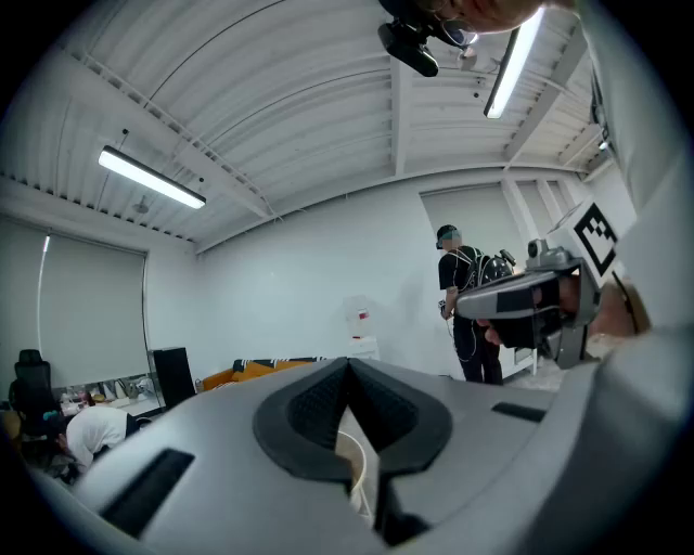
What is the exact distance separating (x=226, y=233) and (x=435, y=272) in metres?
3.402

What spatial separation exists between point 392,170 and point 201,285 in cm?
410.0

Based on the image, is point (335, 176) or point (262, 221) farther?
point (262, 221)

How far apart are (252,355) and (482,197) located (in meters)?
4.442

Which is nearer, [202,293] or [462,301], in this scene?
[462,301]

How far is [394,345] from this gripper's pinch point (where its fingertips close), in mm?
2031

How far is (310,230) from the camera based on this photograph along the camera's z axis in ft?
7.649

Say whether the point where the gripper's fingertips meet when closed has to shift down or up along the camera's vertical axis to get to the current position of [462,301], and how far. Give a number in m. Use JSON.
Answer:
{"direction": "up", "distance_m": 0.027}

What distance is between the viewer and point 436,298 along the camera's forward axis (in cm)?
185.5

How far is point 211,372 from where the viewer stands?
244.4 cm

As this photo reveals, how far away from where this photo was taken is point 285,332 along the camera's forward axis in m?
2.216

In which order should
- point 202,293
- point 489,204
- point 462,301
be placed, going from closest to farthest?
point 462,301 < point 489,204 < point 202,293

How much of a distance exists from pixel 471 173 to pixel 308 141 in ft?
7.853

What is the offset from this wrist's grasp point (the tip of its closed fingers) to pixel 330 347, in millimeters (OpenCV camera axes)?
(-216, 874, 1946)

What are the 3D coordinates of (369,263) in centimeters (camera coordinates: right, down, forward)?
(29.9, -17.2, 208.6)

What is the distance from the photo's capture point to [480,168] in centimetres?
187.7

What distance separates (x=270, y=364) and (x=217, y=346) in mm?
1379

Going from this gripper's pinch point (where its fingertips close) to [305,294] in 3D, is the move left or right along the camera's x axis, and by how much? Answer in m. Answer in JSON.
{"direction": "left", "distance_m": 0.571}

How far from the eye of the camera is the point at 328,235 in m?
2.260

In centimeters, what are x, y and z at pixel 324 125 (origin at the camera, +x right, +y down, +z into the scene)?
(-21.6, -155.5, 130.7)

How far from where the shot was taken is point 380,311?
1981 millimetres

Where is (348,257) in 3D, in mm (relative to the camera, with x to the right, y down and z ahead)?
(35, -264, 2155)

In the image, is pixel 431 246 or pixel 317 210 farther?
pixel 317 210

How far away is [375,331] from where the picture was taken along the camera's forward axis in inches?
77.19

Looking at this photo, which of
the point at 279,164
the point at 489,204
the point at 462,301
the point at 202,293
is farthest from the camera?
the point at 202,293

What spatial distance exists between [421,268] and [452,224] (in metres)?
0.859

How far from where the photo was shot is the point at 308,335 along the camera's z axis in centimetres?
214.0
